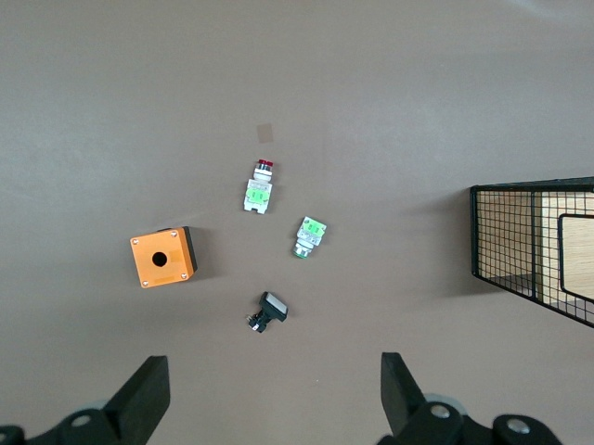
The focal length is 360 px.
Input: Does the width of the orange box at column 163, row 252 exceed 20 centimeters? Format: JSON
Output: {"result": false}
